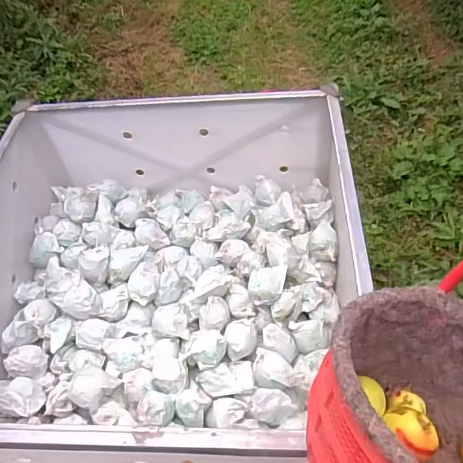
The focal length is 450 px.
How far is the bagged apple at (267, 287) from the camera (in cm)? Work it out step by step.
Edges: (267, 267), (267, 305)
Actual span ≈ 11.4 cm
Span in pixels = 305 - 267 = 38 px
Depth = focal length × actual span / span in pixels = 450 × 11.4 / 38 = 135.0 cm
